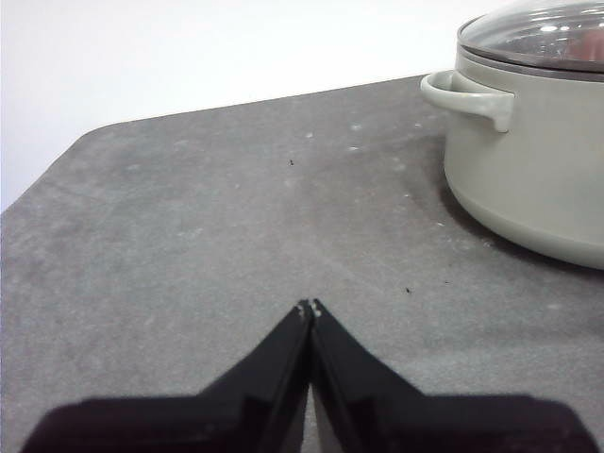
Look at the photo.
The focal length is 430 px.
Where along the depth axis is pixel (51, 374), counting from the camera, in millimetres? The depth is 283 mm.
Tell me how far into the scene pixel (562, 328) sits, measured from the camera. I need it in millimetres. Somewhere near 259 mm.
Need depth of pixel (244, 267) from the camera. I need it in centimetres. Maybe 35.2 cm.
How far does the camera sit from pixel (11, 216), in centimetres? 49.1 cm, roughly.
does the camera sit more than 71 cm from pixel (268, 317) No
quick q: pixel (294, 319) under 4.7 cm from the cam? No
